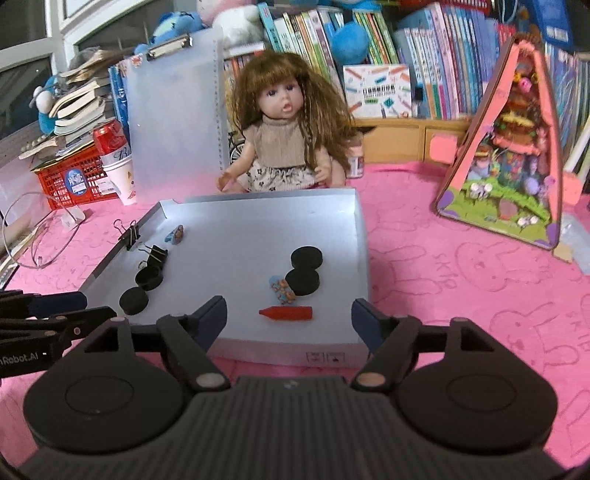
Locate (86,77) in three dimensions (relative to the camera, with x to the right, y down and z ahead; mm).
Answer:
(-445, -341, 395)

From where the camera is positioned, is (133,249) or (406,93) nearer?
(133,249)

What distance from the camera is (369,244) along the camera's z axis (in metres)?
0.303

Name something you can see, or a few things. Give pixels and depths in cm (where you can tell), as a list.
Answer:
- red crayon [286, 313]: 22.6 cm
- smooth grey tray [360, 236]

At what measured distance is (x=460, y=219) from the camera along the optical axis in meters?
0.308

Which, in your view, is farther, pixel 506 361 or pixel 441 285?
pixel 441 285

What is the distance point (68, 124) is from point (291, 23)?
548 millimetres

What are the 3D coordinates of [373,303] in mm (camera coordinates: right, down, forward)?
(74, 61, 234)

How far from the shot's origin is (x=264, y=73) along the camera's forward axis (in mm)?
336

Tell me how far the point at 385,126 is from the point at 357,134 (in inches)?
2.58

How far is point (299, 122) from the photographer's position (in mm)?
389

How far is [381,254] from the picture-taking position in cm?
28.6

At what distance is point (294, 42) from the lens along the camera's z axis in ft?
1.394

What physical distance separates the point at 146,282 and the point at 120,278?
57 mm

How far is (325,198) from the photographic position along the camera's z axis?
0.355 meters

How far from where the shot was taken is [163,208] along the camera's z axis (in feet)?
1.315

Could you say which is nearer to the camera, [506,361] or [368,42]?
[506,361]

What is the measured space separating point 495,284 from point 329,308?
17.6 cm
